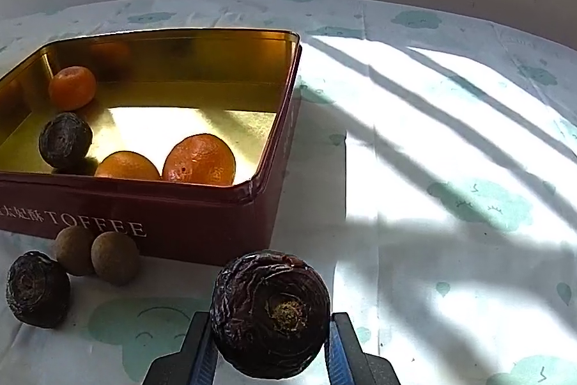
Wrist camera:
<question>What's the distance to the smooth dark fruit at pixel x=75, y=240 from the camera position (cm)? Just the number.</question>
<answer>17.5</answer>
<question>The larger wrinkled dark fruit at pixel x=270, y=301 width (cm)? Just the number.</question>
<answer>3.4</answer>
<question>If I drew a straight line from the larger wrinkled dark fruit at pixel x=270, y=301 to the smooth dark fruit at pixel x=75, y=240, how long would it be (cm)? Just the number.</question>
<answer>11.7</answer>
